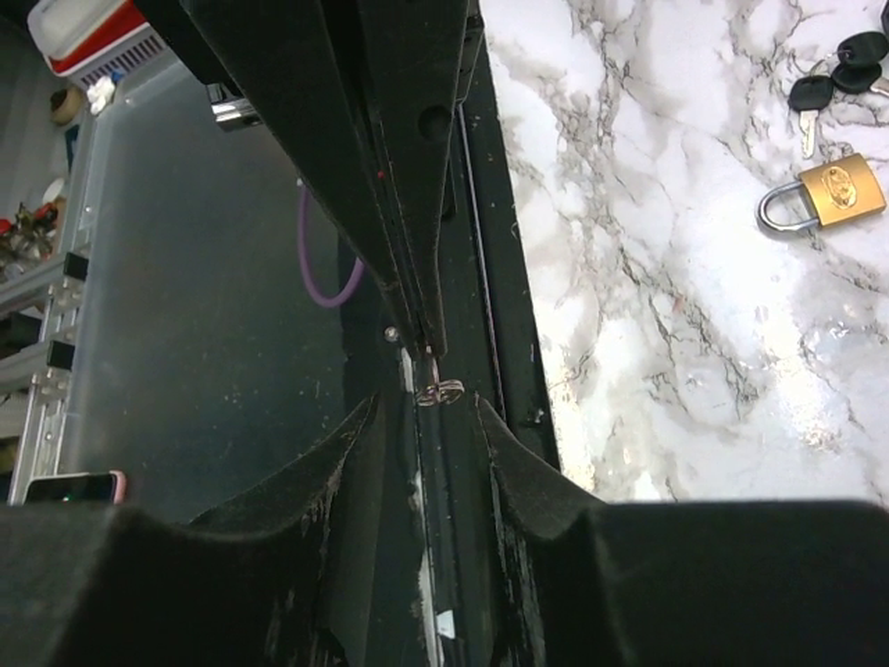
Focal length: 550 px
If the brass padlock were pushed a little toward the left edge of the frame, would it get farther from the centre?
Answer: no
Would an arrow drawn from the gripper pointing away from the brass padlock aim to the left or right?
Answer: left
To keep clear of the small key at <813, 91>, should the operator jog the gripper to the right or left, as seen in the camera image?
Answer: left
